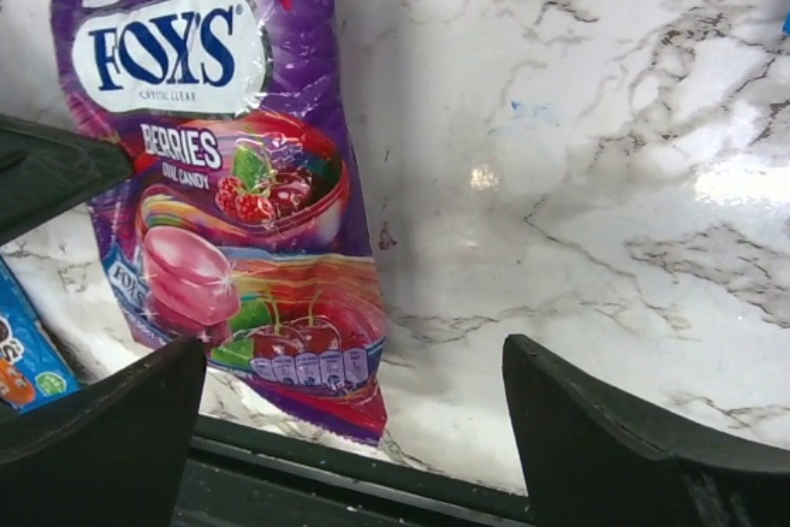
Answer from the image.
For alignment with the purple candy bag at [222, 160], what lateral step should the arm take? 4.1 cm left
